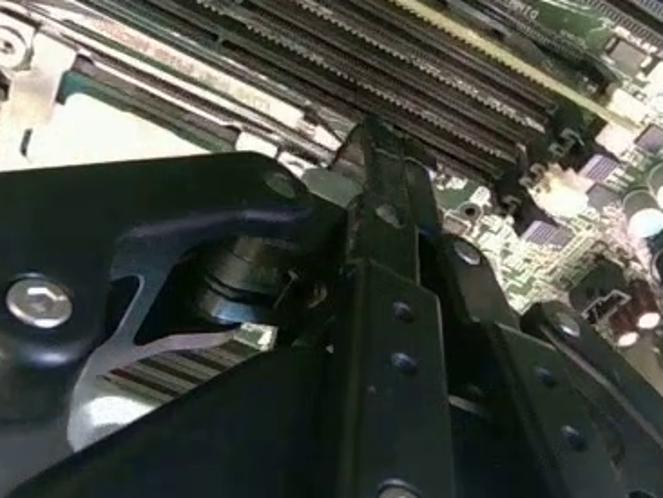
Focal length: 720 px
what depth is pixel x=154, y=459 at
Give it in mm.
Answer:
Close to 66 millimetres.
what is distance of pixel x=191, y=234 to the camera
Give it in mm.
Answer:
95 millimetres, roughly.
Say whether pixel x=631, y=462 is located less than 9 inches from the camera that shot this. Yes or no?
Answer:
Yes
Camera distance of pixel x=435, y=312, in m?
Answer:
About 0.097 metres from the camera.
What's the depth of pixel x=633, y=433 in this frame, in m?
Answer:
About 0.100 metres from the camera.
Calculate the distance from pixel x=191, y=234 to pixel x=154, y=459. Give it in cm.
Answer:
They're about 3.6 centimetres apart.
